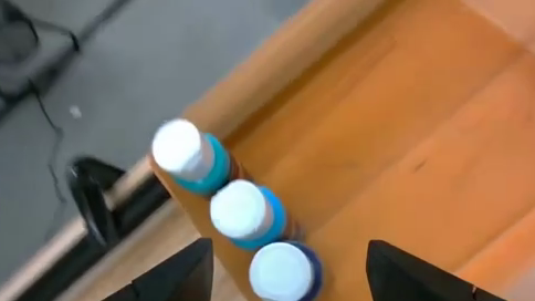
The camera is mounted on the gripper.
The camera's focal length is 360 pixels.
Which side of the white-capped paint bottle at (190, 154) is the white cap at (281, 265) on in the image, left or right? Format: JSON Answer: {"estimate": "right"}
Is the white cap at (281, 265) narrow enough for the jaws at an opening of 0.04 m? Format: JSON Answer: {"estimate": true}
Taking the white cap at (281, 265) as the starting point, is the white-capped paint bottle up or down in the frame? Format: JSON Answer: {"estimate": "up"}
